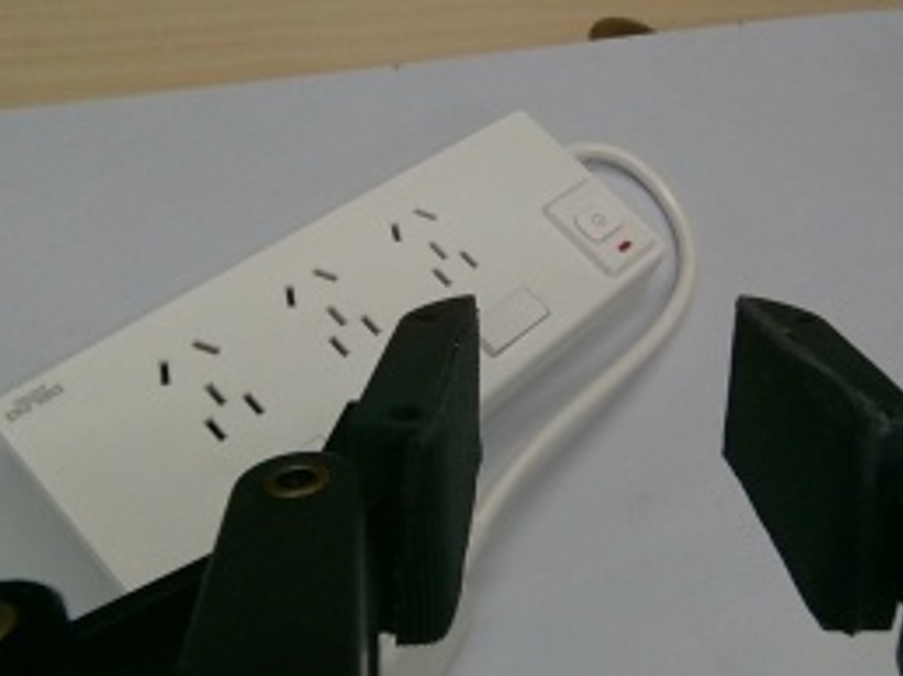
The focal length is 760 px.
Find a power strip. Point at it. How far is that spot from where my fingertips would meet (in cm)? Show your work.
Where the fingertips would meet: at (621, 367), depth ~ 11.2 cm
Power strip: at (215, 390), depth ~ 22.1 cm
Forward = object depth - fingertip depth = 22.1 - 11.2 = 10.9 cm
Right of the fingertips ~ -10.8 cm
Down from the fingertips ~ 0.9 cm
Straight-line distance = sqrt(forward**2 + right**2 + down**2) = sqrt(10.9**2 + (-10.8)**2 + 0.9**2) = 15.4 cm
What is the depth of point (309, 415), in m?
0.224
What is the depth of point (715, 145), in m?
0.364
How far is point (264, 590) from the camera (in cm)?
6.0
